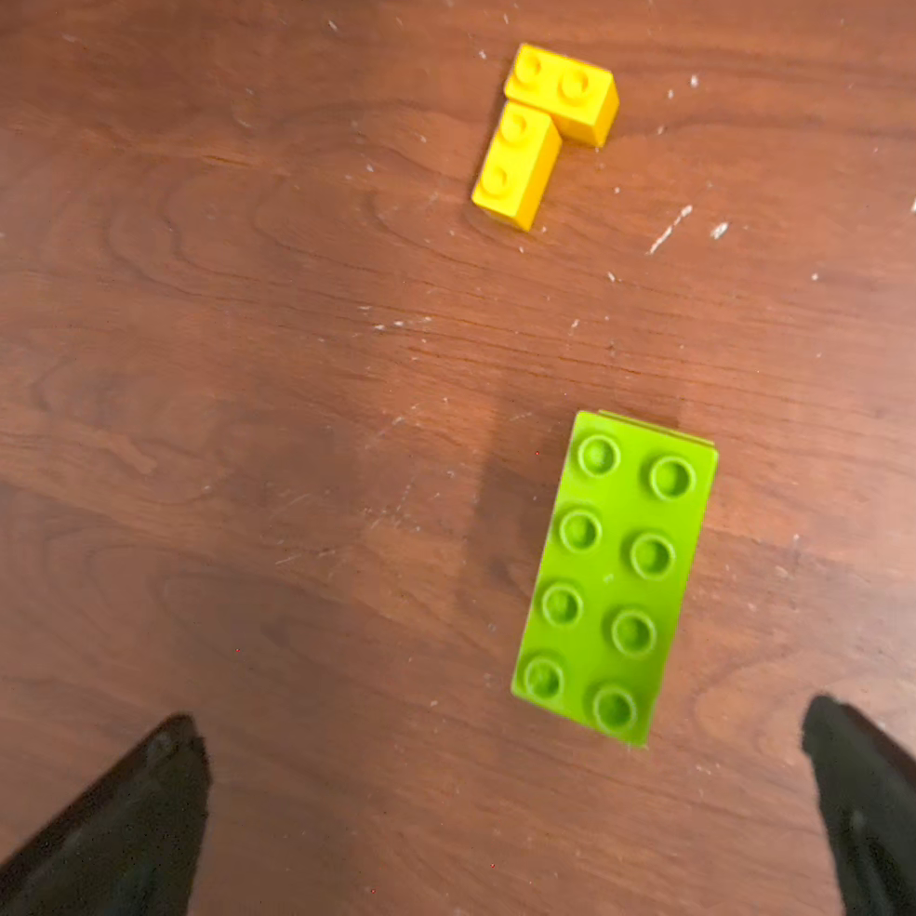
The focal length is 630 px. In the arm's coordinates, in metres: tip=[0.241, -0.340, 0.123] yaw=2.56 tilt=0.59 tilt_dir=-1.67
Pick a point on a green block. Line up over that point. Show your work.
Green block: at (615, 572)
Spot straight below the gripper: (574, 631)
Gap right in the picture ≈ 0.010 m
Gap up in the picture ≈ 0.012 m
Picture right, in the arm's axes = (cos(yaw), sin(yaw)) = (cos(2.56), sin(2.56)) = (-0.836, 0.549)
Picture up, in the arm's axes = (-sin(yaw), cos(yaw)) = (-0.549, -0.836)
Move = gap right * picture right + gap up * picture up = 0.010 * (-0.836, 0.549) + 0.012 * (-0.549, -0.836) = (-0.015, -0.005) m
Goal = tip + move = (0.241, -0.340) + (-0.015, -0.005) = (0.226, -0.345) m
Length of the move = sqrt((-0.015)^2 + (-0.005)^2) = 0.016 m
Lined up before moving (within 0.02 m)? 0.016 < 0.02, so yes
